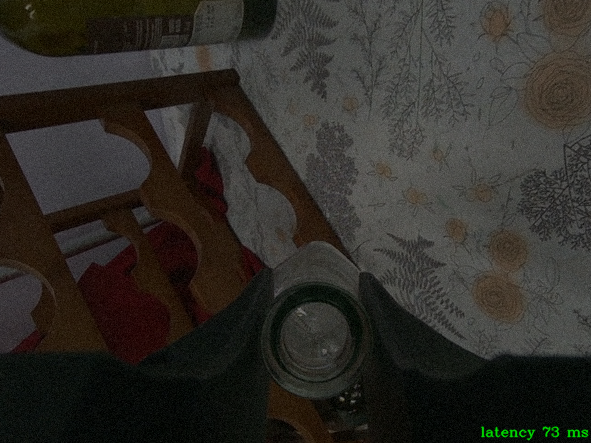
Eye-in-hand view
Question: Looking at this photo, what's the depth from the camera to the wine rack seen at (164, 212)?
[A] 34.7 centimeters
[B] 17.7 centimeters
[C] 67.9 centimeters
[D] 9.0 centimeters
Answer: [A]

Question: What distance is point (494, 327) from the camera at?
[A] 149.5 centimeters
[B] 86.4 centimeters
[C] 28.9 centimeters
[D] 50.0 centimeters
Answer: [C]

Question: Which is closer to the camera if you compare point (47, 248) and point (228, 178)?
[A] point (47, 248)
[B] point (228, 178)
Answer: [A]

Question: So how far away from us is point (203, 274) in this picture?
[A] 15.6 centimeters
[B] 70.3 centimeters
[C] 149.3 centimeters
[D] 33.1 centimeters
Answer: [D]

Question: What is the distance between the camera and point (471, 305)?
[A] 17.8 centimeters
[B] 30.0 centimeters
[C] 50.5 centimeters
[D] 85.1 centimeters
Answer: [B]

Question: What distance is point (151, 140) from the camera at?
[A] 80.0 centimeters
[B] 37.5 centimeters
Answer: [B]

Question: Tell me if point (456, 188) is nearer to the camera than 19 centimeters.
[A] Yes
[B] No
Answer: [B]

